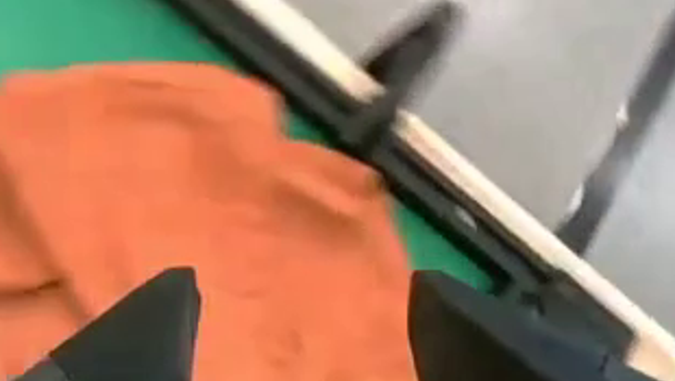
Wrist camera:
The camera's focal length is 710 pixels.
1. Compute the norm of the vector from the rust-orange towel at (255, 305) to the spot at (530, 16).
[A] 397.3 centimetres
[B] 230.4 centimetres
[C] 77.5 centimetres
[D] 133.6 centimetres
D
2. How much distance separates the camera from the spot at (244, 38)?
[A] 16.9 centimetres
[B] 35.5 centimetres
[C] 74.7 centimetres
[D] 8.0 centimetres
B
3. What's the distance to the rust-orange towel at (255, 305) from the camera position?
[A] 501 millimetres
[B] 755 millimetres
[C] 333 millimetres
C
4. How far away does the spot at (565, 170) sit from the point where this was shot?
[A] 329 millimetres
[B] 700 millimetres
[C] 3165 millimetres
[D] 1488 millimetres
D
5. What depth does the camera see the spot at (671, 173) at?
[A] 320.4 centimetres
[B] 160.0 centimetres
B
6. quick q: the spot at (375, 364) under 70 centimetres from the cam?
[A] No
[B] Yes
B
